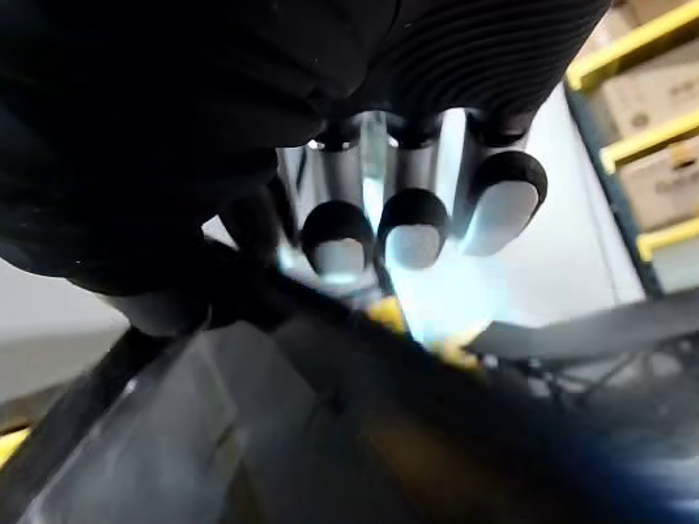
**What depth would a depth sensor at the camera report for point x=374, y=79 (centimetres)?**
8.4 cm

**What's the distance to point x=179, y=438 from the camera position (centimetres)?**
10.4 cm

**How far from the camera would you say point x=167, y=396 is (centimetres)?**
10.9 cm

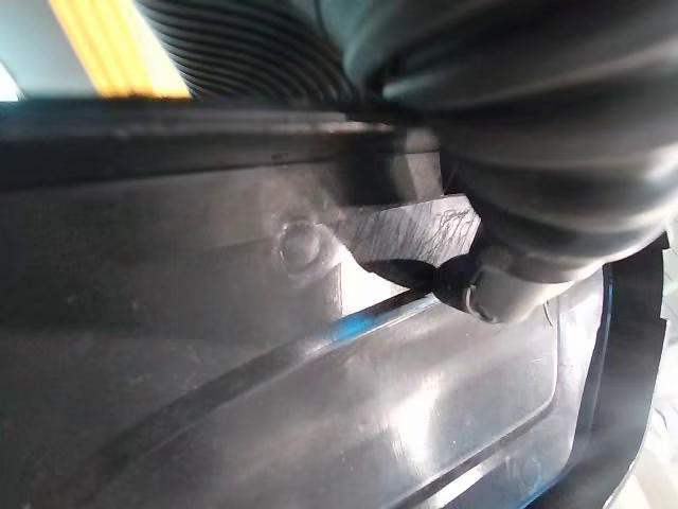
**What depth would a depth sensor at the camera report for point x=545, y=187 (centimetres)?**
5.0 cm

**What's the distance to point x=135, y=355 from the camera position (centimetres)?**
6.4 cm

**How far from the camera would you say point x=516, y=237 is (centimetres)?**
6.1 cm

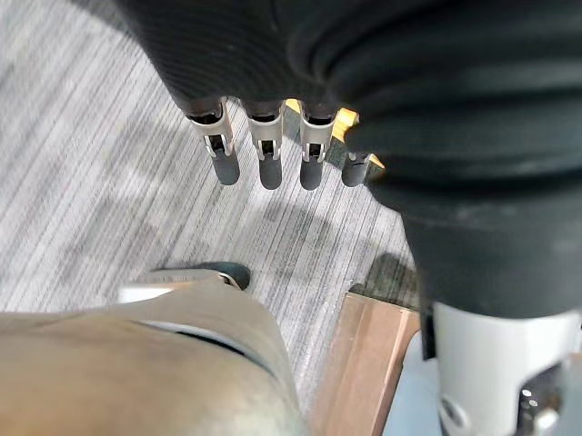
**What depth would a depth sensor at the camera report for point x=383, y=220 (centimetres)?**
64.6 cm

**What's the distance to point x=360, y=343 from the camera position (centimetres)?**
55.3 cm

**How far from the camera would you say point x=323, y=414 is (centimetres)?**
55.8 cm

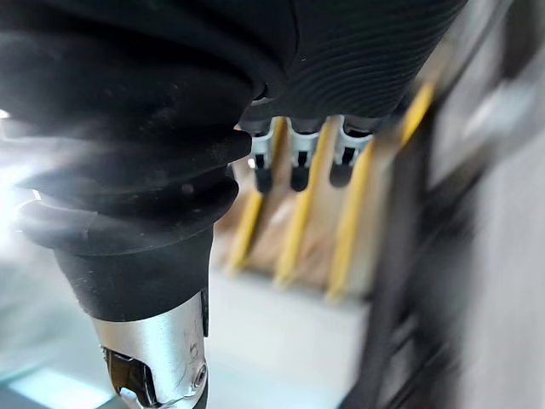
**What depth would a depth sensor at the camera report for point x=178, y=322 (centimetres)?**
8.3 cm

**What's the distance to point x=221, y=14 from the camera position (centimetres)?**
4.5 cm

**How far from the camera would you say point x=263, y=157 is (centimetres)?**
15.3 cm

